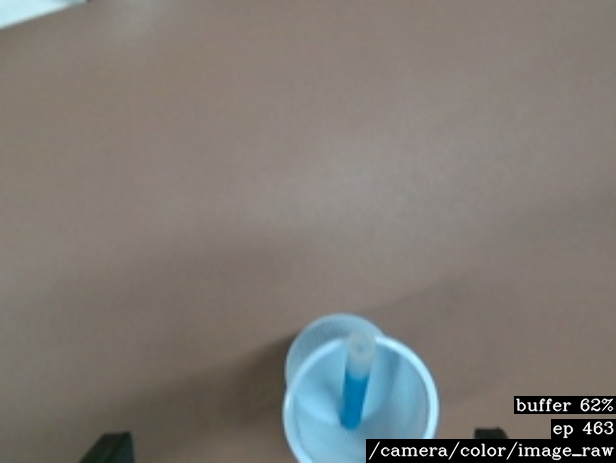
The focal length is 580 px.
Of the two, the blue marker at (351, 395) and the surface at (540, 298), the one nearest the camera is the blue marker at (351, 395).
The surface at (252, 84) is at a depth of 17in.
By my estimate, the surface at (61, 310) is 17in from the camera.
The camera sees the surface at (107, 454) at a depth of 5in.
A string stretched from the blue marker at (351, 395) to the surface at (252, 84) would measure 9in.
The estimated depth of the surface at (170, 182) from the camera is 17in.
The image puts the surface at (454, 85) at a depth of 17in.
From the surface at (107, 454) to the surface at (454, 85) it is 15in.
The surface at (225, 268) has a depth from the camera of 17in.
